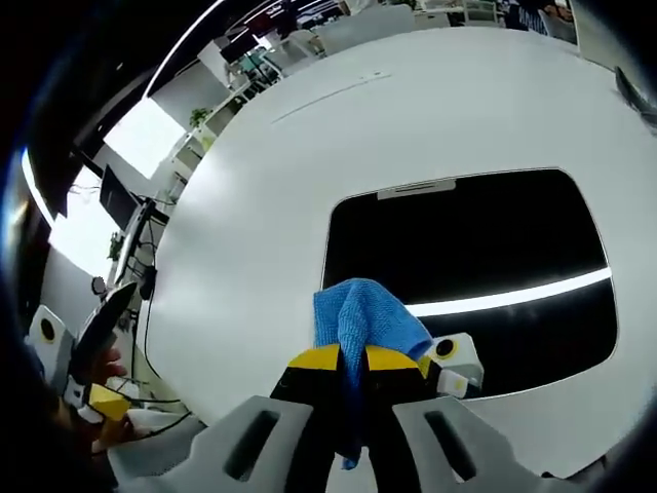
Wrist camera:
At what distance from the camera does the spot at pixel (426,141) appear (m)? 0.192 metres
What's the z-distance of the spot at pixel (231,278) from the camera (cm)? 23.2 centimetres
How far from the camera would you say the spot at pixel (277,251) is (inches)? 8.4 inches
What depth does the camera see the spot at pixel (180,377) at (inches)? 8.3 inches
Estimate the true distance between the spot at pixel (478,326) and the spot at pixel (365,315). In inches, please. 2.9 inches
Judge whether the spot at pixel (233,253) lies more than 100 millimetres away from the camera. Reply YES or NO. YES
